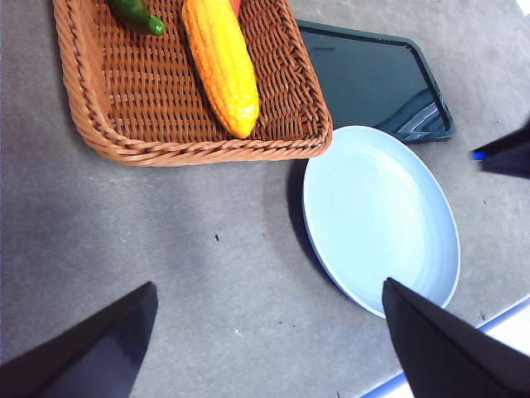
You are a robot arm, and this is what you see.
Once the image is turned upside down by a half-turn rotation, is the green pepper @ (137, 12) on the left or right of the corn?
Right.
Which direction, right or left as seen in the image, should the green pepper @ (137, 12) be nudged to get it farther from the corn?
Left.
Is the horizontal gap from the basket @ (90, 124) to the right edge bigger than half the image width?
Yes.
